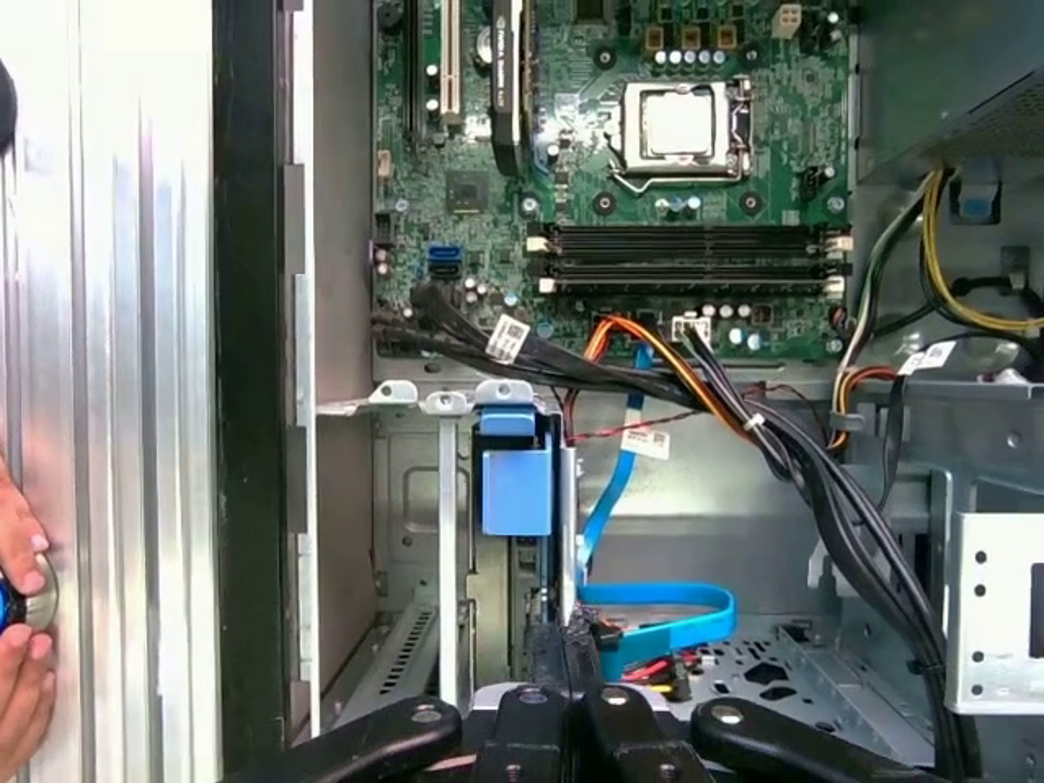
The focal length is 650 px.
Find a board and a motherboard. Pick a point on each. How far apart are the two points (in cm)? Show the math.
Board: pixel (441, 188), depth ≈ 33.5 cm
Motherboard: pixel (584, 159), depth ≈ 33.2 cm
Gap across the image ≈ 7.5 cm
Depth gap = 33.5 − 33.2 = 0.3 cm
Straight-line distance = √(gap across the image² + depth gap²) = √(7.5² + 0.3²) = 7.5 cm
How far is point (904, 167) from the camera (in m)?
0.312
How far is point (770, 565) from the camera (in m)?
0.354
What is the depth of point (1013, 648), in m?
0.190
